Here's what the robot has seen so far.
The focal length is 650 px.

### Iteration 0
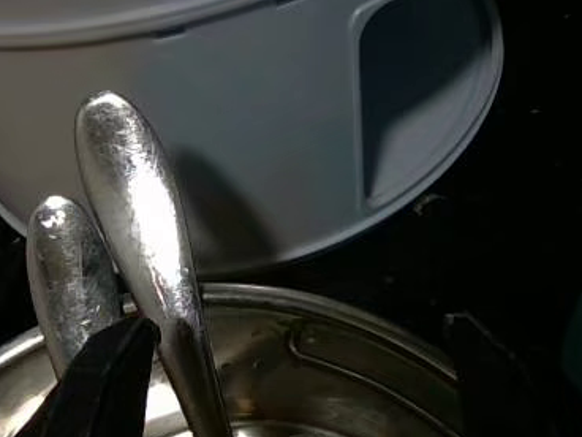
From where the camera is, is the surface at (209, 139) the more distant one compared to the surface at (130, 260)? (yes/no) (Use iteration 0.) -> Yes

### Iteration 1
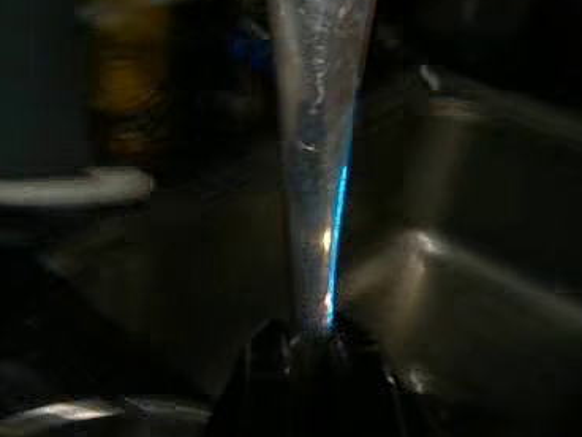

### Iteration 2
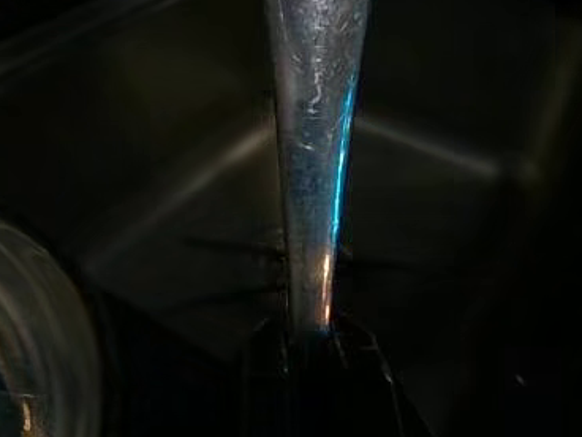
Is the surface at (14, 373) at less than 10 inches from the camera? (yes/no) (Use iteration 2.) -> Yes
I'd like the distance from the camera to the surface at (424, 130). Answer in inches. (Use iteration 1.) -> 27.1
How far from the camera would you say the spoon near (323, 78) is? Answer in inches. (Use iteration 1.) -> 3.6
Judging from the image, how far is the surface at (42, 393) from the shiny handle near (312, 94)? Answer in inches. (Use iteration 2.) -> 4.8
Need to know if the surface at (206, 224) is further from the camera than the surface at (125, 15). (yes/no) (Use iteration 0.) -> Yes
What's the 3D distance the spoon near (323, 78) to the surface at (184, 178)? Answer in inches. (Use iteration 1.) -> 16.3
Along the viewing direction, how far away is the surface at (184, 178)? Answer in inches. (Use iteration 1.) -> 19.4
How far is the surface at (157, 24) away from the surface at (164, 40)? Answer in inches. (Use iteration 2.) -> 0.6
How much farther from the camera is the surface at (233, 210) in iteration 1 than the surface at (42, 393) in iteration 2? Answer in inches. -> 13.5
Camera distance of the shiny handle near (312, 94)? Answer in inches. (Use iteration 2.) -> 3.3
